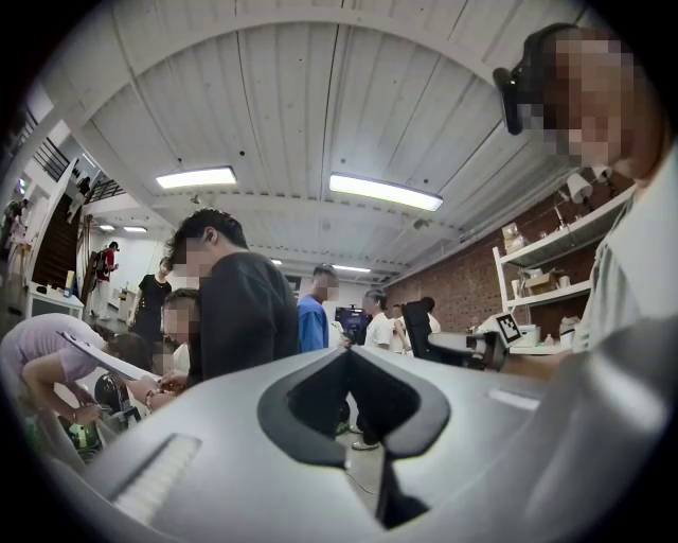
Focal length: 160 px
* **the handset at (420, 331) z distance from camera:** 24cm
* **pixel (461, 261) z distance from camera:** 242cm
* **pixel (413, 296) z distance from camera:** 373cm
